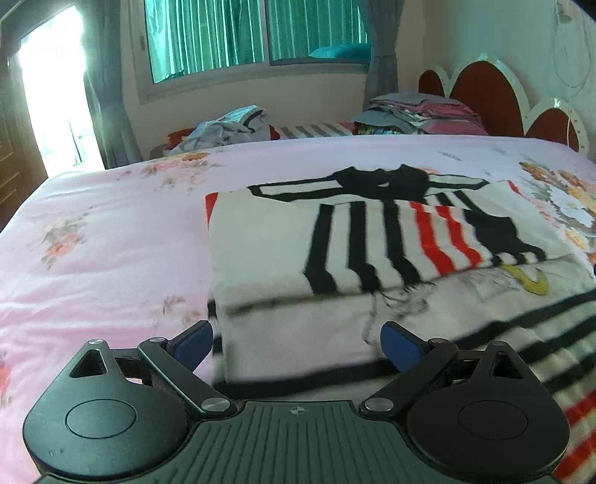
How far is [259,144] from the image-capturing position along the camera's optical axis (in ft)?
1.798

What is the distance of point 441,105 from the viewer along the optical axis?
107.5 cm

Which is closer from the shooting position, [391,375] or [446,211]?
[391,375]

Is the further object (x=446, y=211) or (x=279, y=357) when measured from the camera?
(x=446, y=211)

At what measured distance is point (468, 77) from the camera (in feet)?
4.039

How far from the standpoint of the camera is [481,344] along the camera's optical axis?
6.98 inches

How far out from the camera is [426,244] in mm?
266

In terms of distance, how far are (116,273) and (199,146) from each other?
42.43 inches

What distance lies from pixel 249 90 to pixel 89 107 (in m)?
1.148

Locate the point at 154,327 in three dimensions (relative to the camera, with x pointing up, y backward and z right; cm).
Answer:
(-5.7, -20.1, -11.9)

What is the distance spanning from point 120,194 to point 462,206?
0.536 m

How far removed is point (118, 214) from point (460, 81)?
1.944 meters

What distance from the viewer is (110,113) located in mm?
1315

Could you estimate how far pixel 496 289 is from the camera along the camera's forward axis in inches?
8.64

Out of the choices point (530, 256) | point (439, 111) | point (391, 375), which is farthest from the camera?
point (439, 111)

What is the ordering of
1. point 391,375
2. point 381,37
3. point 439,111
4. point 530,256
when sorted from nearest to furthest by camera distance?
point 391,375, point 530,256, point 439,111, point 381,37

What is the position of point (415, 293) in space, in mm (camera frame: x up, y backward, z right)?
(-31, -226, 99)

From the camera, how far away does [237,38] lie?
1491 millimetres

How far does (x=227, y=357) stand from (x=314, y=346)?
62 millimetres

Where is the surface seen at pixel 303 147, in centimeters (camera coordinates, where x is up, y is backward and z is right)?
(21.6, -52.0, 0.6)

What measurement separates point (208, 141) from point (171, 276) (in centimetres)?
113.1

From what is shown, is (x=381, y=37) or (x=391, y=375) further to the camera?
(x=381, y=37)

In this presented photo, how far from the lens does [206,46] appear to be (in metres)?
1.478
